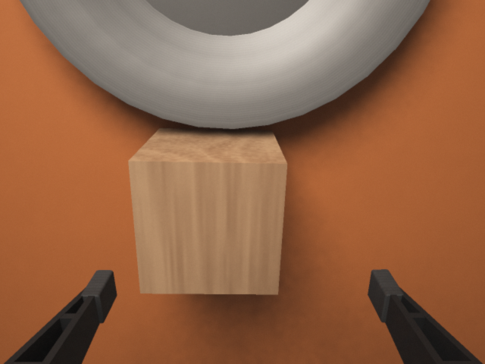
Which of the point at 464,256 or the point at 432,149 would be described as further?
the point at 464,256

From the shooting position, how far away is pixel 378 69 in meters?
0.184

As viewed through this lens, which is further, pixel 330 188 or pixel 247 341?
pixel 247 341

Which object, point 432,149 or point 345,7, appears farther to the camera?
point 432,149

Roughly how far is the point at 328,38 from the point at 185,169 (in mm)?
94

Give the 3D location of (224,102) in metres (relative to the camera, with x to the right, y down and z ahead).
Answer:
(-0.009, -0.038, 0.172)

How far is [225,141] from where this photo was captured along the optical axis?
16.7 cm

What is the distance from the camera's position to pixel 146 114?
19.0 centimetres

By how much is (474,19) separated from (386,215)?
0.364ft

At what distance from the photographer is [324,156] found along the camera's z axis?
20.0cm

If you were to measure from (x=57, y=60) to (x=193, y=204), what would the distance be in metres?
0.108

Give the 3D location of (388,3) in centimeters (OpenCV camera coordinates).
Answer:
(6.5, -8.0, 15.9)

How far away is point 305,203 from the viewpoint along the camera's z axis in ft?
0.688

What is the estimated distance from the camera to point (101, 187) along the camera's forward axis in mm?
204

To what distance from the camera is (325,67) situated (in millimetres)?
168

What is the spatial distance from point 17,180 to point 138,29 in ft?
0.364

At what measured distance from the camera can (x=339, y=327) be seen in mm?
243
